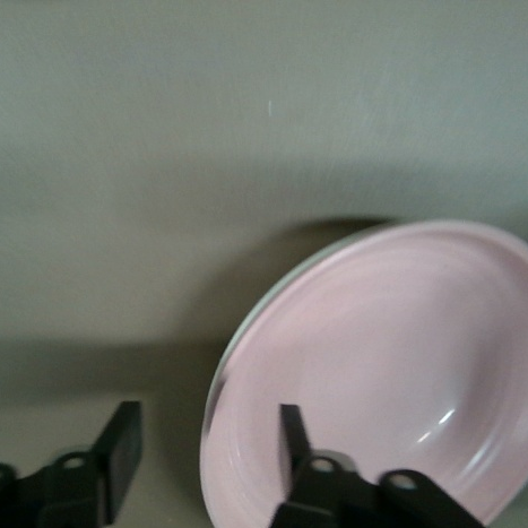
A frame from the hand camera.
fingertips to the pink plate at (403, 362) along approach axis = 5.3 centimetres
shift to point the jaws at the pink plate at (403, 362) = Right by 9.2 centimetres, then up by 1.5 centimetres
